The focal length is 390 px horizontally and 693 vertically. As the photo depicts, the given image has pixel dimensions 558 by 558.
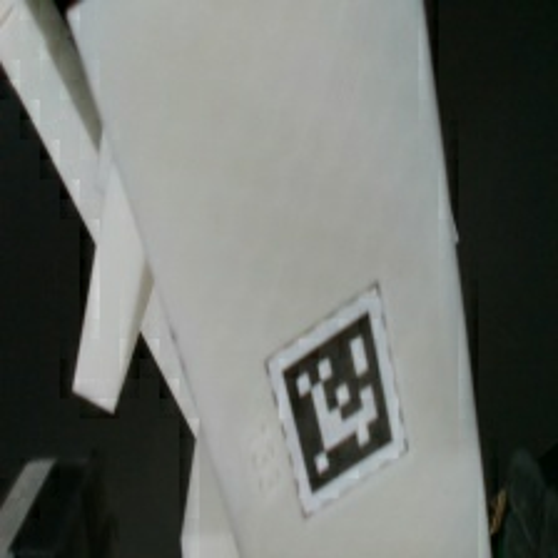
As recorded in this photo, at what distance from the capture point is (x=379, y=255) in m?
0.08

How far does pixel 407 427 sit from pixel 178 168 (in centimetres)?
5.8

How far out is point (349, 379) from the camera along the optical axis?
84mm

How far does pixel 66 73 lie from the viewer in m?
0.20

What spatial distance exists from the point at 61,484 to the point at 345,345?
54 mm

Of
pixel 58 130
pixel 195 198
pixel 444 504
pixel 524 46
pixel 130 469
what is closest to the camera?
pixel 195 198

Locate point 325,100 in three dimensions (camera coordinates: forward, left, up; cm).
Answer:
(7.2, -0.8, 1.8)

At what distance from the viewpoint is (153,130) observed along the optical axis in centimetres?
7.0

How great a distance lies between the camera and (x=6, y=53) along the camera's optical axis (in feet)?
0.61

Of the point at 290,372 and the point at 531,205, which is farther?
the point at 531,205

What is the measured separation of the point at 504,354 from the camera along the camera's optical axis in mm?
286

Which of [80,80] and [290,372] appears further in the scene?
[80,80]

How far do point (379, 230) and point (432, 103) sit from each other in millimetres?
16

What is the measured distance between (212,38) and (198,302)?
0.092 feet

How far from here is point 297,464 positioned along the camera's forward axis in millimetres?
87

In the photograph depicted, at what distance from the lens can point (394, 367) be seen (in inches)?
3.32

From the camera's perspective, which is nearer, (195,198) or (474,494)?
(195,198)

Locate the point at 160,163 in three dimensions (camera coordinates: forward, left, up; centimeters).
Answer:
(7.2, 2.2, 1.1)

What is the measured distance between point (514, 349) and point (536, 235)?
50 mm

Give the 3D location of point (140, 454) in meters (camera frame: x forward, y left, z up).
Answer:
(0.274, 0.099, -0.070)

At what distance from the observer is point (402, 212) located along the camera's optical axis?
7.7cm

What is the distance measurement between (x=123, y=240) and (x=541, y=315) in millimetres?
286

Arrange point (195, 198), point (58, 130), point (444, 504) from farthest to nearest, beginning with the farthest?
point (58, 130) → point (444, 504) → point (195, 198)
